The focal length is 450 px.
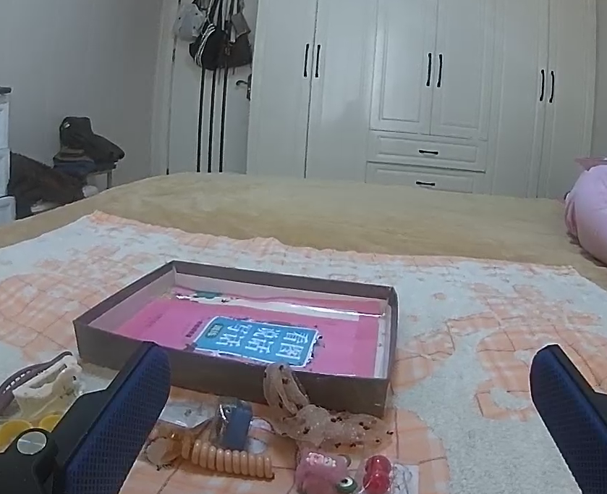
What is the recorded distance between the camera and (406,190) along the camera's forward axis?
178.8 centimetres

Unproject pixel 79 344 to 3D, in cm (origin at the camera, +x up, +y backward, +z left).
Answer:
(-9.7, -39.2, 22.2)

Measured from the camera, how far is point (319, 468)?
0.25 meters

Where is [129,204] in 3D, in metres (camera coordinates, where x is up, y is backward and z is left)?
(0.108, -1.128, 0.469)

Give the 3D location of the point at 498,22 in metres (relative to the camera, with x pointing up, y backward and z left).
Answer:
(1.487, -2.468, -1.269)

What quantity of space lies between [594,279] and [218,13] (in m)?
3.36

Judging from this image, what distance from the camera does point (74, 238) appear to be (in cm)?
75.7

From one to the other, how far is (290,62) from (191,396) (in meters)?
2.73

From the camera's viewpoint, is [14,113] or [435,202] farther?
[14,113]

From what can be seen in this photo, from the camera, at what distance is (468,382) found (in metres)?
0.39

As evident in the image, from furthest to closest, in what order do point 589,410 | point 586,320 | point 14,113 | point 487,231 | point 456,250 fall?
point 14,113, point 487,231, point 456,250, point 586,320, point 589,410

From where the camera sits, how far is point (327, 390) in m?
0.34

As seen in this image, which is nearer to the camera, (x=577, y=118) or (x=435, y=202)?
(x=435, y=202)

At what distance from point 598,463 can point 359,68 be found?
114.37 inches

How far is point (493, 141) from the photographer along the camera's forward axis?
267.5 cm

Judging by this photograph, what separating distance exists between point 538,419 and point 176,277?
18.76 inches

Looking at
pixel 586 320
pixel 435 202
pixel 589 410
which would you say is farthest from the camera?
pixel 435 202

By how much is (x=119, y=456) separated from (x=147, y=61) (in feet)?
12.13

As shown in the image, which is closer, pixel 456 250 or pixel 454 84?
pixel 456 250

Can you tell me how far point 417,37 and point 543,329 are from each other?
8.496 feet

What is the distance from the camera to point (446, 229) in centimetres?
110.2

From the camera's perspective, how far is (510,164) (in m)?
2.69

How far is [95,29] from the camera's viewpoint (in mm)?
2432
